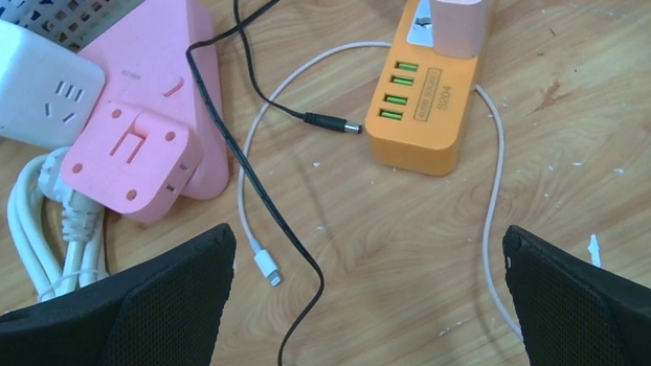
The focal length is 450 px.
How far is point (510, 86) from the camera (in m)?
0.270
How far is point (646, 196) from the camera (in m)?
0.231
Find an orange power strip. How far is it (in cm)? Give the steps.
Pixel: (414, 120)
Opposite edges: (383, 71), (470, 92)
Size in pixels = √((470 - 383)² + (92 - 71)²) = 89 px
True size ≈ 4.8 cm
Depth = focal length · true size / size in pixels = 450 · 4.8 / 89 = 24.3 cm
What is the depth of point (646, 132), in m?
0.244
